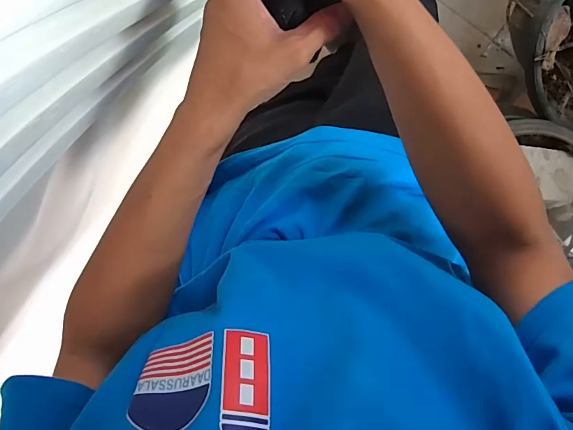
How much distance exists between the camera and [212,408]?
0.206 metres

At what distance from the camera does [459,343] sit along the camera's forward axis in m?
0.220

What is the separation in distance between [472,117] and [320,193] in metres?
0.160

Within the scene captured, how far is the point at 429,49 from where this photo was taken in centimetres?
24.2

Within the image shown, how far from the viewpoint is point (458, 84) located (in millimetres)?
250

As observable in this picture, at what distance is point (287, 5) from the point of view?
0.859ft

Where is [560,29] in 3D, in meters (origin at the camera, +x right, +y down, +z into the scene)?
(0.497, -0.318, 0.605)

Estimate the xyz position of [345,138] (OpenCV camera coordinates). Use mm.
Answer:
(60, -77, 428)

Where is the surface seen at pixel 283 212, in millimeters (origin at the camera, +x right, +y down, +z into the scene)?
(-3, -2, 373)

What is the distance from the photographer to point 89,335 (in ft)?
1.019

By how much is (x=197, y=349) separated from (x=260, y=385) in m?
0.045

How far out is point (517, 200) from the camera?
0.879ft

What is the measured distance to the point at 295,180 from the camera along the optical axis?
1.284 feet

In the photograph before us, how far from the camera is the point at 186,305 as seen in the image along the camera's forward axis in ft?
1.150
